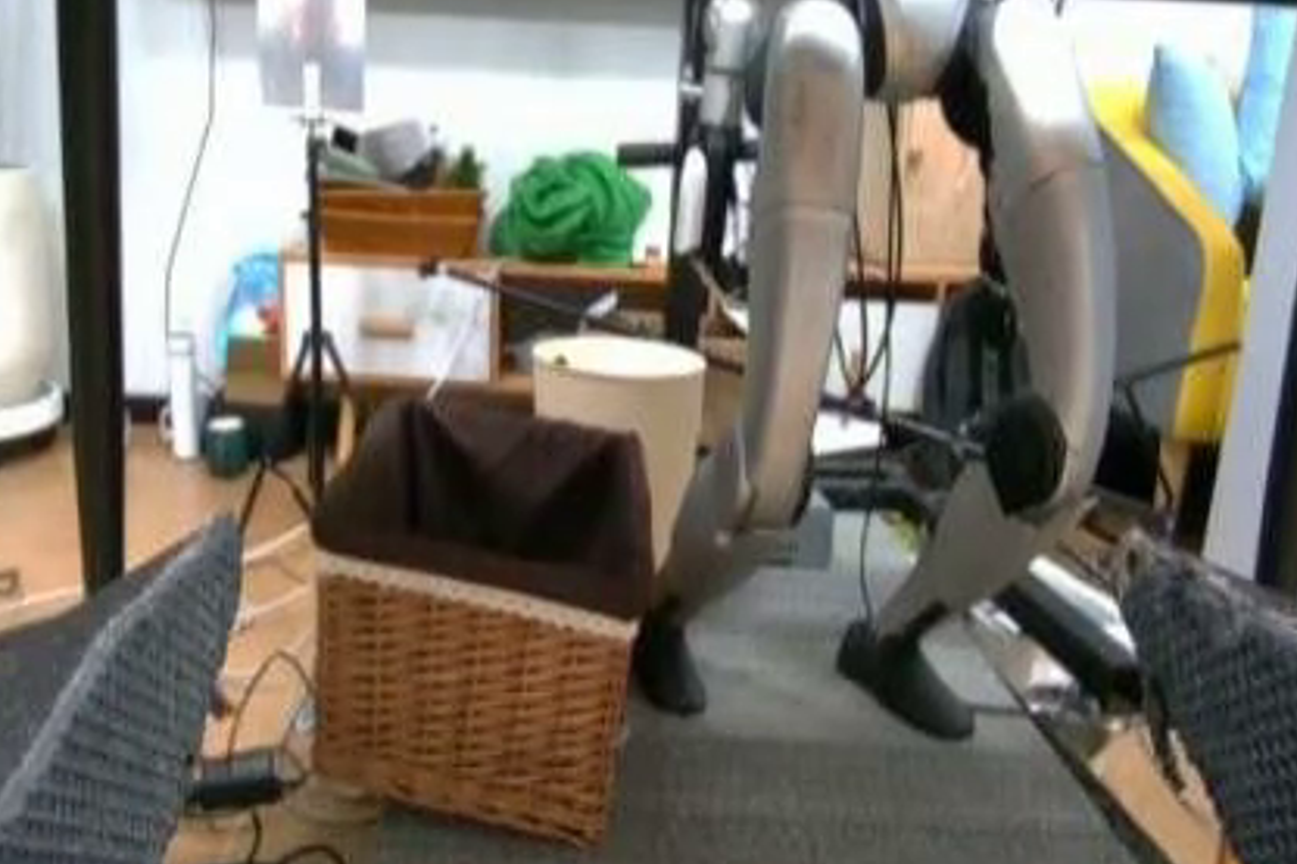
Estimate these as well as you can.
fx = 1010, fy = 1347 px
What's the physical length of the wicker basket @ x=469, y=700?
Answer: It comes to about 0.289m.
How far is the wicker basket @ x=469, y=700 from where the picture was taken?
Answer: The wicker basket @ x=469, y=700 sits about 0.949m away.
